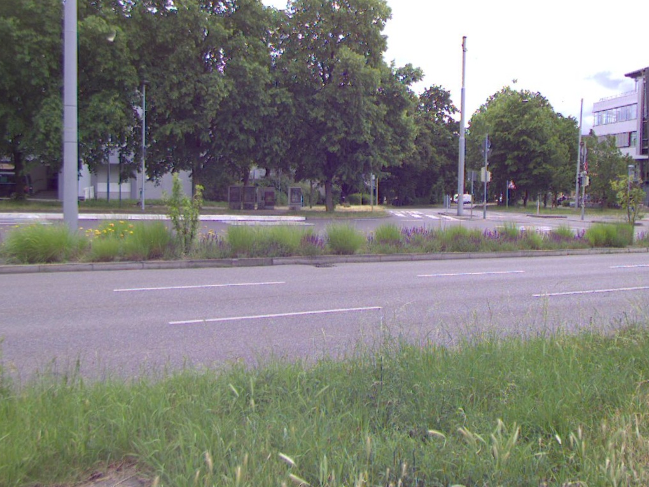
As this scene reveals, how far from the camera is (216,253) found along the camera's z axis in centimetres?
1455

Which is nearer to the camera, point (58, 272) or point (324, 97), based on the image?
point (58, 272)

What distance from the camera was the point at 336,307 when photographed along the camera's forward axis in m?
8.49

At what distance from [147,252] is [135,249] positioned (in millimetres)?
454

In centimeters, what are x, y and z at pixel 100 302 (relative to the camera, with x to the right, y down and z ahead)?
(-302, 75, 856)

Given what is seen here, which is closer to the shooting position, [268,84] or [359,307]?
[359,307]

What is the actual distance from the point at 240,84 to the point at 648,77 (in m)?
51.1

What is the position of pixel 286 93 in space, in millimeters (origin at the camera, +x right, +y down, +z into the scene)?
(-2008, -7724, 33148)

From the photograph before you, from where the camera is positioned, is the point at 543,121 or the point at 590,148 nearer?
the point at 590,148

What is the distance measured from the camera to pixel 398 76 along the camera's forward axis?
115ft

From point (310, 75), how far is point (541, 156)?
1439 inches

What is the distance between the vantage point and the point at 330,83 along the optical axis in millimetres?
32092

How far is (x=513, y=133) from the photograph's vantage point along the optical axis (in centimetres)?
6107

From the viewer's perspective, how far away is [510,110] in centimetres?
6105

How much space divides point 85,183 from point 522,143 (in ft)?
131

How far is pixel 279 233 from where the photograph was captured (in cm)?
1533

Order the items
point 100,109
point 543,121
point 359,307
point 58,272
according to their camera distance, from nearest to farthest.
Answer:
point 359,307 → point 58,272 → point 100,109 → point 543,121

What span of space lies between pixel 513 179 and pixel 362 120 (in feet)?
112

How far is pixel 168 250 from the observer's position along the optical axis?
46.7 ft

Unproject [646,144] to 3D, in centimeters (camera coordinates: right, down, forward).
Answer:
(3476, -1030, 6670)

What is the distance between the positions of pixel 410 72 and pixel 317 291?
27.9 m

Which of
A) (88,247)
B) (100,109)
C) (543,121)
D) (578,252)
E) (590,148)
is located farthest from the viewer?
(543,121)

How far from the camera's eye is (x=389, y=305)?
871cm
